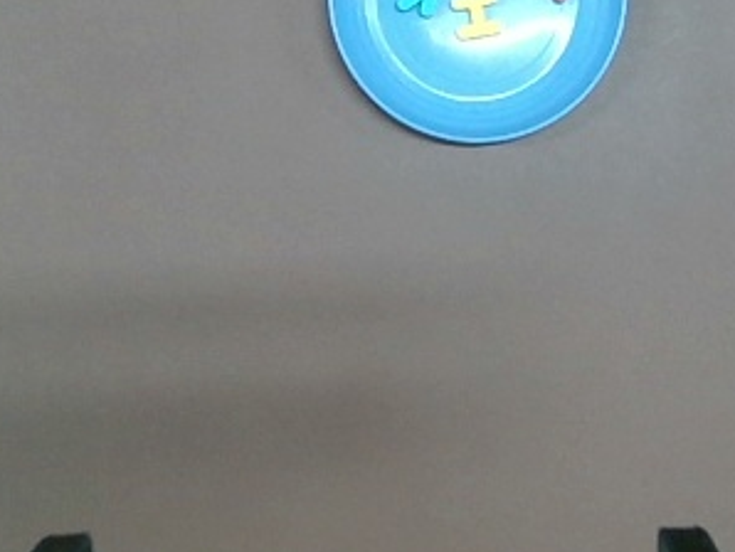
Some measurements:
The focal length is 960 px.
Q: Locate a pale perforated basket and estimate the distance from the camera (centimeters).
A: I don't see the pale perforated basket anywhere in the frame.
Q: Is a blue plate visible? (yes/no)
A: Yes.
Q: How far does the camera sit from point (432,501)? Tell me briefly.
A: It's about 68.1cm away.
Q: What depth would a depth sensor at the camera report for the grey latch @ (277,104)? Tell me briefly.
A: This photo doesn't show any grey latch.
